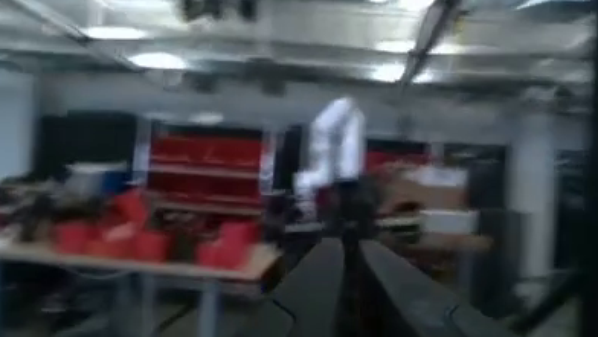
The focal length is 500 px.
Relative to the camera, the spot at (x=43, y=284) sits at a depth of 4.23m.
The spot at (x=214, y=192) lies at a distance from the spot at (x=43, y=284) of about 1.64m.
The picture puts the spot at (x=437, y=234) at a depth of 2.29m.
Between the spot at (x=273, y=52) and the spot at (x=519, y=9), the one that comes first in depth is the spot at (x=519, y=9).
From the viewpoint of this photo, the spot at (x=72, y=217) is 2.88m away.
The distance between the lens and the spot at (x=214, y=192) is 4.61m.
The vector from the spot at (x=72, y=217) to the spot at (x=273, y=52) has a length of 2.70m.
